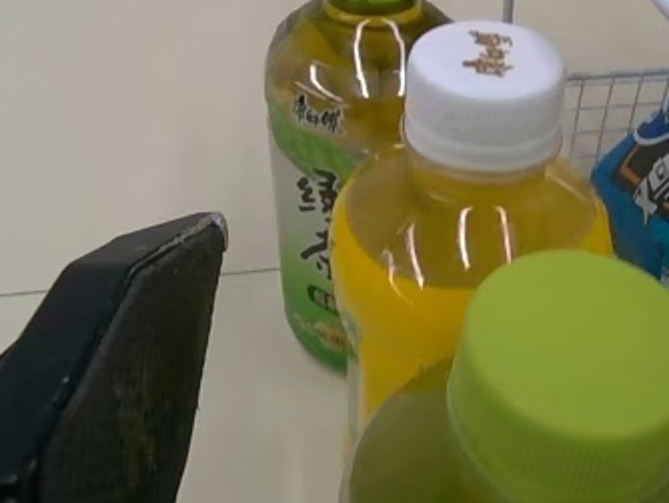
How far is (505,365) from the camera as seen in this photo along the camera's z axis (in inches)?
3.09

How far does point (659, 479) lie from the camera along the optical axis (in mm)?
83

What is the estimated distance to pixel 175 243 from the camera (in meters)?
0.089

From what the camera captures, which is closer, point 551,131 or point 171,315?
point 171,315

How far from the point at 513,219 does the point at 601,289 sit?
0.066 meters

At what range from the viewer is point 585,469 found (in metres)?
0.077

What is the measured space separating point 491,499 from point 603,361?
2.4 centimetres

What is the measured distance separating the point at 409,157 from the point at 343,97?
0.184 feet

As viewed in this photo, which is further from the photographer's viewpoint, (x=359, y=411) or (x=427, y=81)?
(x=359, y=411)

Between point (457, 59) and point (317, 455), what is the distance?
157 mm

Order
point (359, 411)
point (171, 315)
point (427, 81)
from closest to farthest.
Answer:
point (171, 315)
point (427, 81)
point (359, 411)

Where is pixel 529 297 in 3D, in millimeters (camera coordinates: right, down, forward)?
(21, 5, 84)

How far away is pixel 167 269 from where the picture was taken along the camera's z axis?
0.277ft

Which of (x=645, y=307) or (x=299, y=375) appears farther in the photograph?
(x=299, y=375)

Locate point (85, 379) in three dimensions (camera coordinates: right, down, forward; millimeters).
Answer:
(-20, 10, 68)

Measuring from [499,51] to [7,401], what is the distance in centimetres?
10.6

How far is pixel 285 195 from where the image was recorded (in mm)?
242

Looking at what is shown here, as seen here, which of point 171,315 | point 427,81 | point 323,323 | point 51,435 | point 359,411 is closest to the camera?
point 51,435

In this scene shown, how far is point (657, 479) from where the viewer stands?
0.082 m

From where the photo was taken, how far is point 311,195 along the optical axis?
0.231m

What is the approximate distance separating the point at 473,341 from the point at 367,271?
80mm

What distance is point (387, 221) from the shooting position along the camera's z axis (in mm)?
159

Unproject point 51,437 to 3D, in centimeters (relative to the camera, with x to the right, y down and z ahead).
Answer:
(-2.1, 1.4, 6.4)
